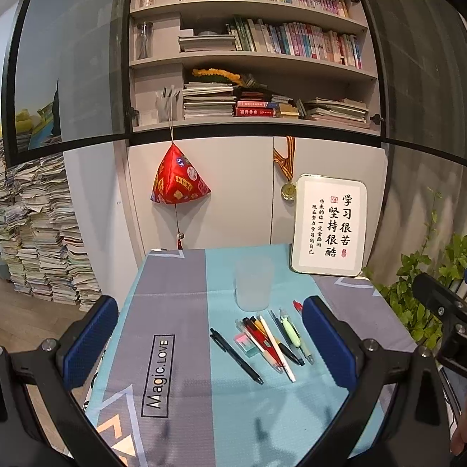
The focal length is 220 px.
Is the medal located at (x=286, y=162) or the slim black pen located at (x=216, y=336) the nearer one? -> slim black pen
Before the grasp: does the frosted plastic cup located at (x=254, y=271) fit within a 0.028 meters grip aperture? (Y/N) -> N.
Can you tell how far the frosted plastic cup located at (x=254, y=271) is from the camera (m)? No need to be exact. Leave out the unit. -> 0.38
